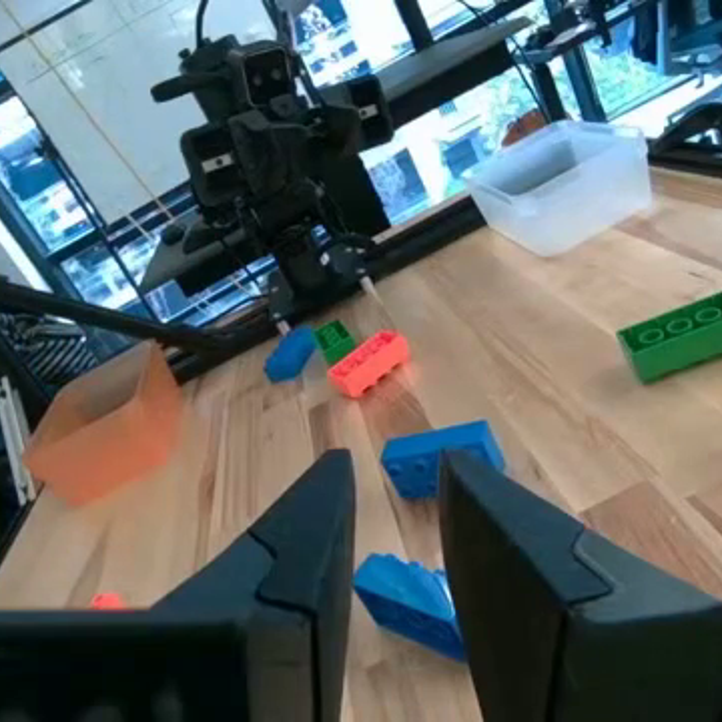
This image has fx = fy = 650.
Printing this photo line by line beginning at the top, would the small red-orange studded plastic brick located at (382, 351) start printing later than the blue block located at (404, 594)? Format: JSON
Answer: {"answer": "no"}
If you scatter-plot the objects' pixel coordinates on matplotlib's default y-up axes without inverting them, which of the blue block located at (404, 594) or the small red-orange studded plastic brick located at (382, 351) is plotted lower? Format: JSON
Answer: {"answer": "the small red-orange studded plastic brick"}
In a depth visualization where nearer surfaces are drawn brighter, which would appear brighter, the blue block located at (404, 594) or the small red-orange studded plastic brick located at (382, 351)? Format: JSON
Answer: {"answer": "the blue block"}
